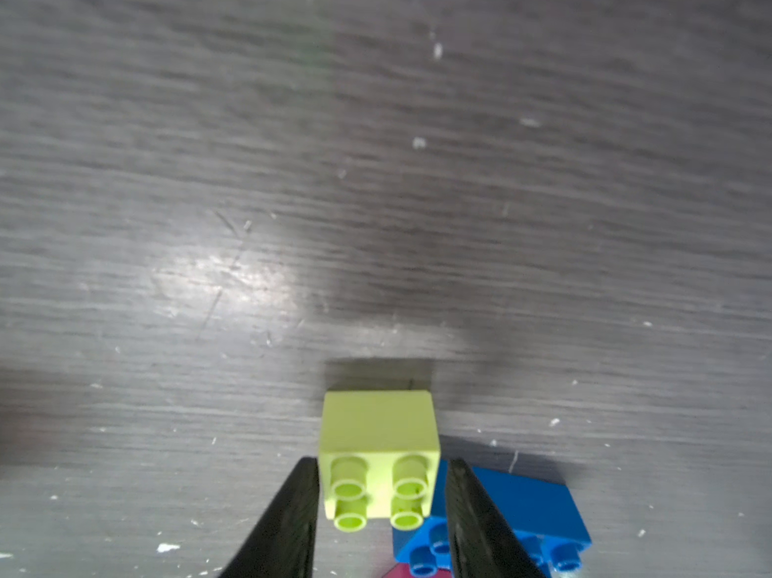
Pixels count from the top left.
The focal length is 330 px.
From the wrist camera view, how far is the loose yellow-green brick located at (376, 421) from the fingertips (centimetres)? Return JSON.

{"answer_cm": 1.6}

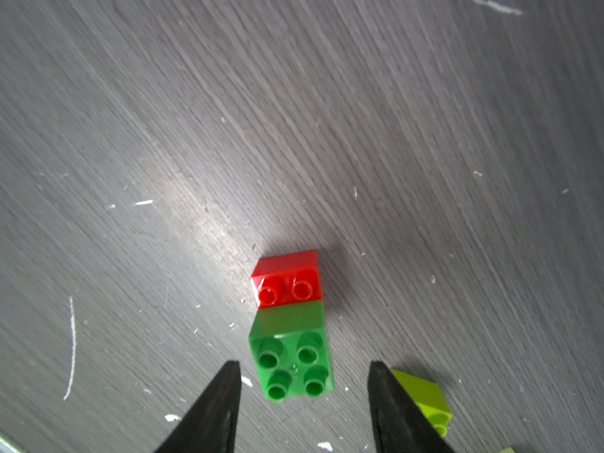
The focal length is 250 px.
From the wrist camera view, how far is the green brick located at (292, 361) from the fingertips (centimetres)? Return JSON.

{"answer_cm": 1.3}

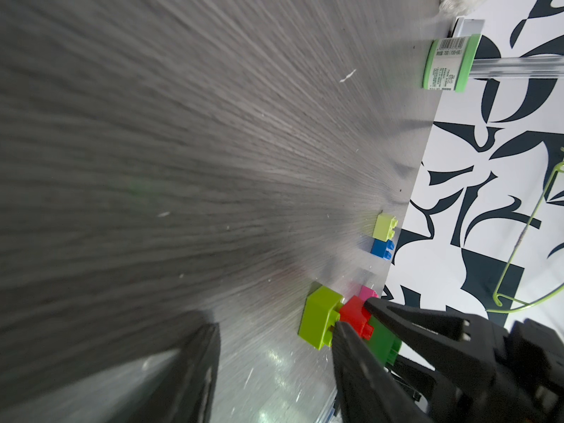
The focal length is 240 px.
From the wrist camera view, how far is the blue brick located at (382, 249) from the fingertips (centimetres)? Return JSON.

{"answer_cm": 30.8}

